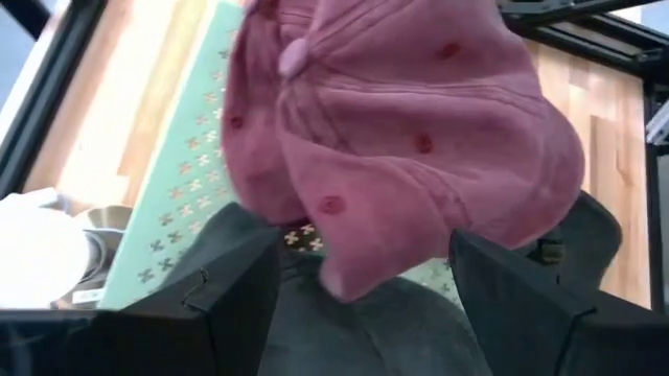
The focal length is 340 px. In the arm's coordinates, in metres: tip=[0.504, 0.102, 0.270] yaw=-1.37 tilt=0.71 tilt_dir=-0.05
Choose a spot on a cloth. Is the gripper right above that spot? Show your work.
Cloth: pixel (400, 141)
Spot straight below the gripper: (346, 262)
Gap right in the image ≈ 0.028 m
Gap up in the image ≈ 0.059 m
Image right, in the arm's axes = (cos(yaw), sin(yaw)) = (cos(-1.37), sin(-1.37)) = (0.199, -0.980)
Image up, in the arm's axes = (-sin(yaw), cos(yaw)) = (0.980, 0.199)
Move = gap right × image right + gap up × image up = 0.028 × (0.199, -0.980) + 0.059 × (0.980, 0.199) = (0.063, -0.016) m
Target = tip + move = (0.504, 0.102) + (0.063, -0.016) = (0.567, 0.086) m
Distance to move = √(0.063² + (-0.016)²) = 0.065 m
Lined up (within 0.02 m)? 0.065 ≥ 0.02, so no
